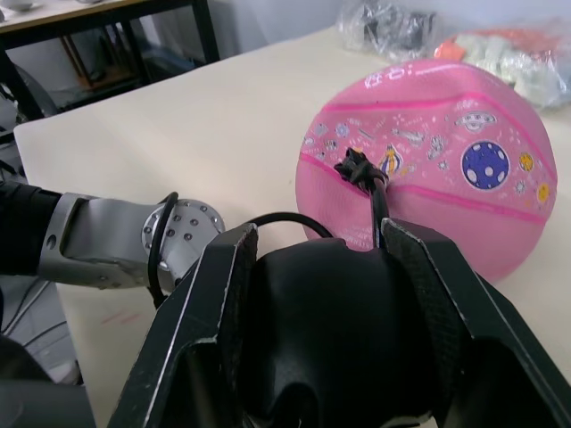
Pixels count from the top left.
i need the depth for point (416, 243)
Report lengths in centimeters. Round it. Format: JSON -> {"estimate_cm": 8}
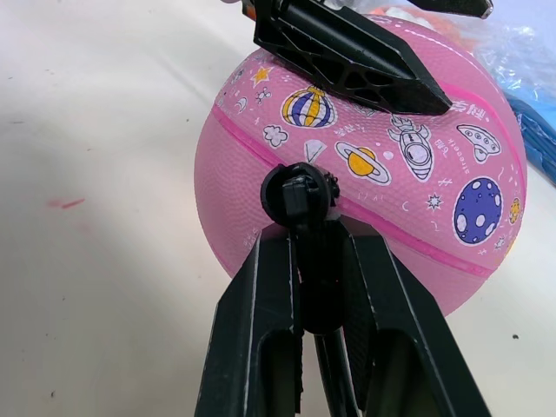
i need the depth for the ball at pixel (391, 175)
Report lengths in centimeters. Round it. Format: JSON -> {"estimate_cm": 11}
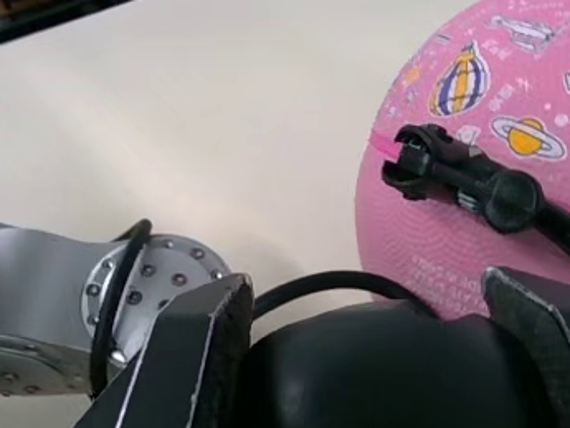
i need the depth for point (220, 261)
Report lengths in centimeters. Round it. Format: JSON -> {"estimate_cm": 25}
